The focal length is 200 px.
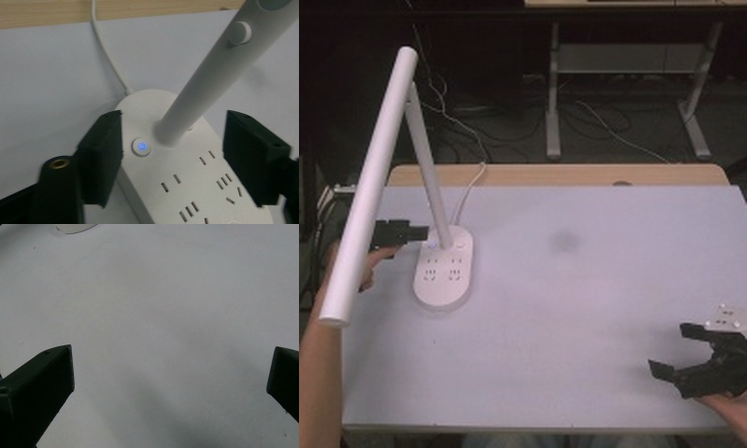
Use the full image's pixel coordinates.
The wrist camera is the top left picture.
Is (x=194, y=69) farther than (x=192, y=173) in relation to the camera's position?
Yes

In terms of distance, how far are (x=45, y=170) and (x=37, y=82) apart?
6.54 inches

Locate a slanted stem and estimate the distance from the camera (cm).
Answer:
(219, 70), 10.4 cm

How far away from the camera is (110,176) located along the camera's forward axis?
0.263 ft

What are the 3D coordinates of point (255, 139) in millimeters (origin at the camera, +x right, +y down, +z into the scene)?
(41, 11, 76)

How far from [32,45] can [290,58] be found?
17.89 inches

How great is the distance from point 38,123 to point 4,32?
12.0 cm

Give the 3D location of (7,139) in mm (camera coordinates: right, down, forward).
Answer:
(-116, 23, 167)

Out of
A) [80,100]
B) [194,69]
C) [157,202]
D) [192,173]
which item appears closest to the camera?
[157,202]

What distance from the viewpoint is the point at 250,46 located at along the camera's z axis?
0.292ft

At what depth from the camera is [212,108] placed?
0.846 feet

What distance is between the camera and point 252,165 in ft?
0.256

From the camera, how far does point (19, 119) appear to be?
17.8 centimetres

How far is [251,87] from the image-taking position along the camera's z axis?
1.009ft

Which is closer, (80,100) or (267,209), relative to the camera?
(267,209)

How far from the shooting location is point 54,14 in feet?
0.938

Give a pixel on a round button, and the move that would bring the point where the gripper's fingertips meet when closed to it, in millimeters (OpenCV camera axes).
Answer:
[141,146], offset (-20, 21, 52)

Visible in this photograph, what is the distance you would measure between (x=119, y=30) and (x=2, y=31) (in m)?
0.134

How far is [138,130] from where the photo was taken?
0.568 feet
